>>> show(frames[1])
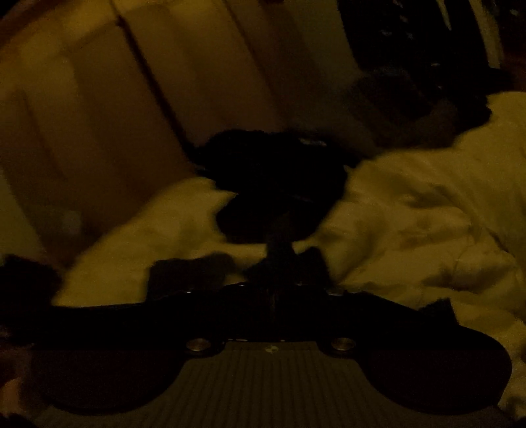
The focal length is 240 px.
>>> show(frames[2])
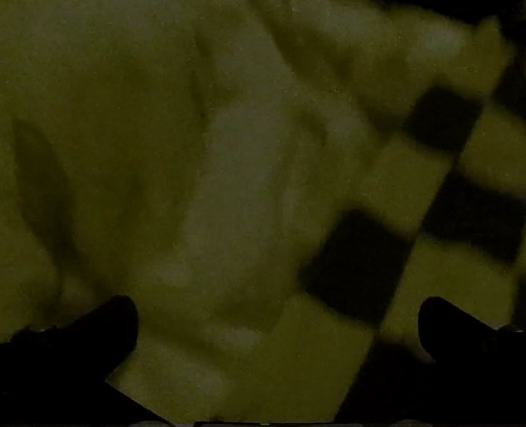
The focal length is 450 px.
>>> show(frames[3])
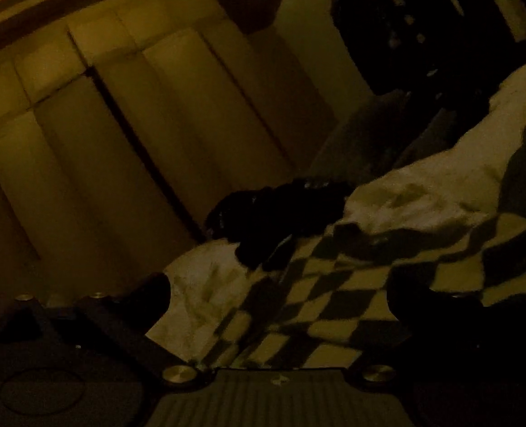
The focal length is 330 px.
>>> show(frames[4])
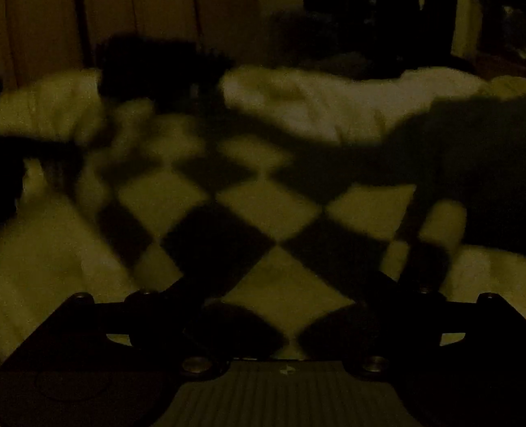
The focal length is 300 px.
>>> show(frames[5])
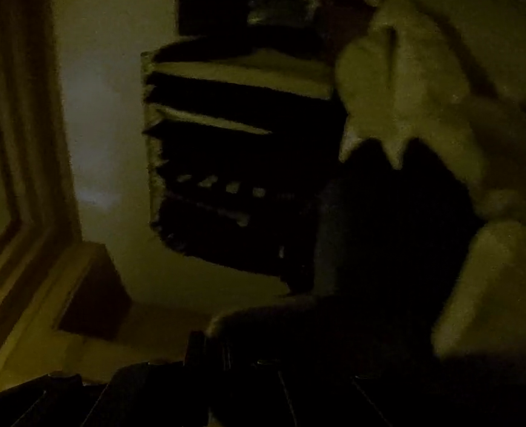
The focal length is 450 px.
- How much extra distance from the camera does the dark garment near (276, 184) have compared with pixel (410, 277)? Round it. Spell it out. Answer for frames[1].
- Twenty-five centimetres.
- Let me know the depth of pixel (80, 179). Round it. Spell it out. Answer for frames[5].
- Two hundred eighty-one centimetres.
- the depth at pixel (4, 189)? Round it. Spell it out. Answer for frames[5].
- Two hundred fifty-five centimetres.
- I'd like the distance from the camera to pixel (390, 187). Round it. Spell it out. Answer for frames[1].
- Thirty-two centimetres.
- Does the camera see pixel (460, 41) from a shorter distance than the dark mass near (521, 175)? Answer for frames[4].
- No.
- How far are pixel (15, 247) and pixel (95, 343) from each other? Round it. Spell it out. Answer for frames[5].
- Eighty-eight centimetres.
